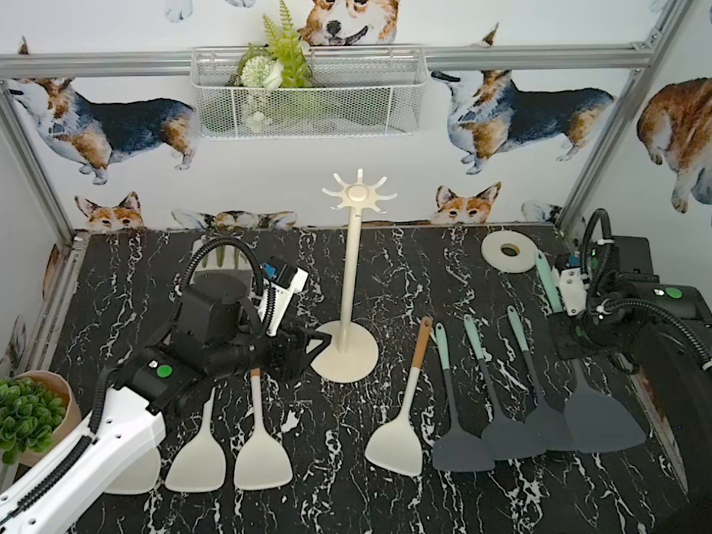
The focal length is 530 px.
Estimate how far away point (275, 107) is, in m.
0.88
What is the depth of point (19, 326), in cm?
106.7
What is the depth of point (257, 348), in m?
0.64
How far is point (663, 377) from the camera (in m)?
0.52
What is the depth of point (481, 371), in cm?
99.9
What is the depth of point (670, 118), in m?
0.95
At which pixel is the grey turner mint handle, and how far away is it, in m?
(500, 437), 0.922 m
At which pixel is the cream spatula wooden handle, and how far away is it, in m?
(201, 464), 0.870 m
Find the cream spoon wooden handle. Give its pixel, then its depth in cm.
(141, 476), 84.5 cm
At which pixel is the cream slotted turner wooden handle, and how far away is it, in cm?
(397, 446), 88.9 cm
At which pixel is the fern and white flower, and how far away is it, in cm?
(281, 62), 83.1 cm
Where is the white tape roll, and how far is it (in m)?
(505, 250), 1.190 m
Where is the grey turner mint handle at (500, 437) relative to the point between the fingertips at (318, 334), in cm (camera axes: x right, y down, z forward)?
32.7, 20.0, 18.4
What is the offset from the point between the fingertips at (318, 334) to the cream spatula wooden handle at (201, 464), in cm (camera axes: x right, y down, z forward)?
-18.8, 23.0, 13.2
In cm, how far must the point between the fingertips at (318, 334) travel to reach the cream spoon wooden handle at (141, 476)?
38.4
